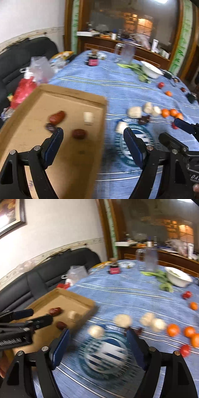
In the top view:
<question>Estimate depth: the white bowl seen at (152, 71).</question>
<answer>About 17.0 in.</answer>
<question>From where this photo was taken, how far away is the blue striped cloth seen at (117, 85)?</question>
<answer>About 14.0 in.</answer>
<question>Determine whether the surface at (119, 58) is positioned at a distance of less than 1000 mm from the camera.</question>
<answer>Yes.</answer>
